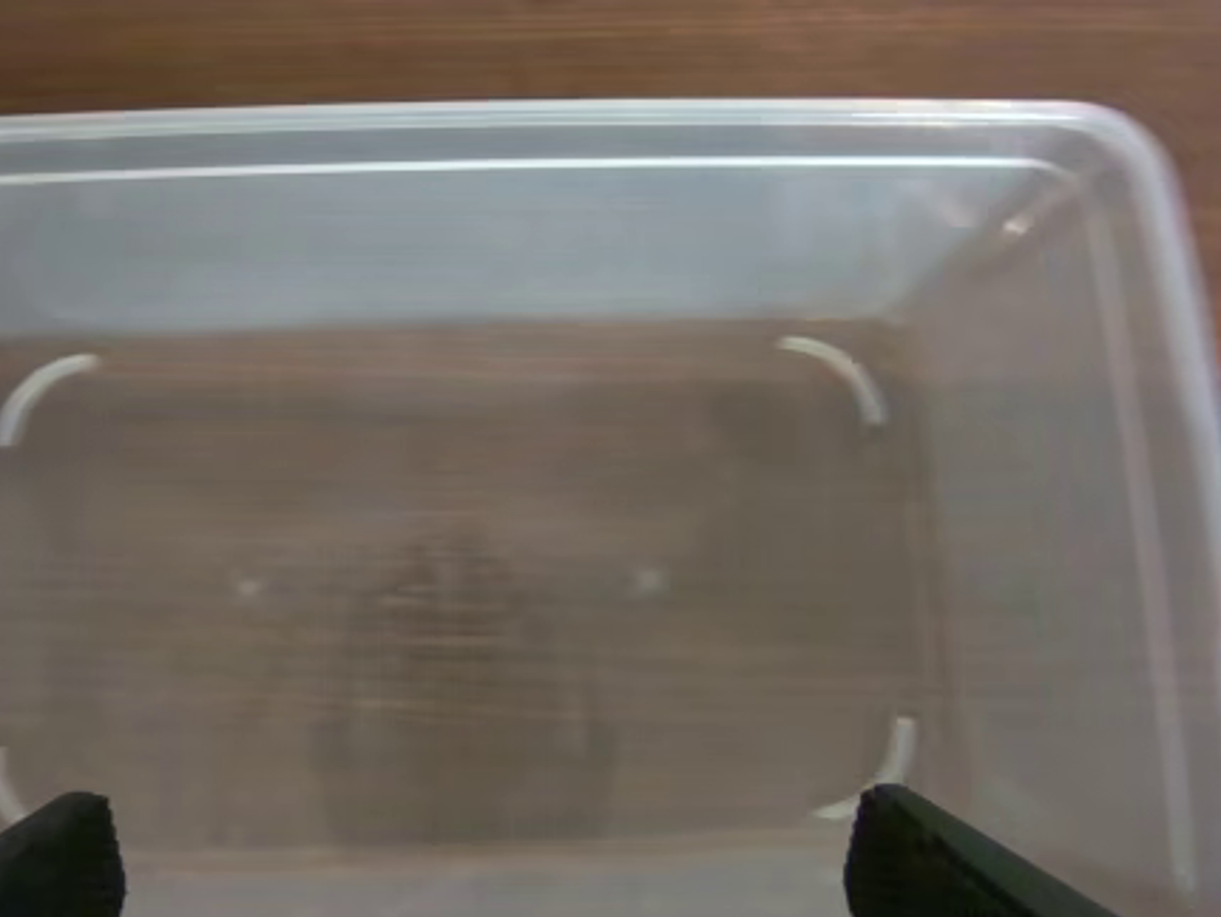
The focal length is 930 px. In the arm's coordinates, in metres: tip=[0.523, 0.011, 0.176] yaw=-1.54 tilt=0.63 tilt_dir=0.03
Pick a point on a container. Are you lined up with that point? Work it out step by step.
Container: at (467, 492)
Where the gripper would land if it went straight down: (485, 734)
Error right in the picture ≈ -0.007 m
Error up in the picture ≈ 0.072 m
Picture right, in the arm's axes = (cos(yaw), sin(yaw)) = (cos(-1.54), sin(-1.54)) = (0.031, -1.000)
Picture up, in the arm's axes = (-sin(yaw), cos(yaw)) = (1.000, 0.031)
Move = error right · picture right + error up · picture up = -0.007 · (0.031, -1.000) + 0.072 · (1.000, 0.031) = (0.072, 0.009) m
Target = tip + move = (0.523, 0.011) + (0.072, 0.009) = (0.595, 0.020) m
Length of the move = √(0.072² + 0.009²) = 0.073 m
Lined up (within 0.02 m)? 0.073 ≥ 0.02, so no
